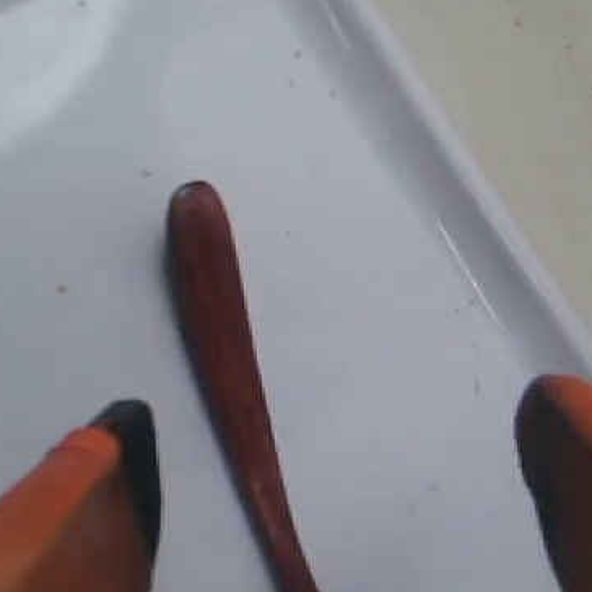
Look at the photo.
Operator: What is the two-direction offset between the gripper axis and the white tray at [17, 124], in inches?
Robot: Left 2.8in and up 1.4in.
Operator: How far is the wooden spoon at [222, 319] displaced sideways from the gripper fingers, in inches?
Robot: Left 1.1in.
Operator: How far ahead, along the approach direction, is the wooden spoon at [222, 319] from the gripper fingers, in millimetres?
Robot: 63mm.
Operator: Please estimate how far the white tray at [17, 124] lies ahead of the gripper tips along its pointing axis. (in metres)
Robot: 0.072m.
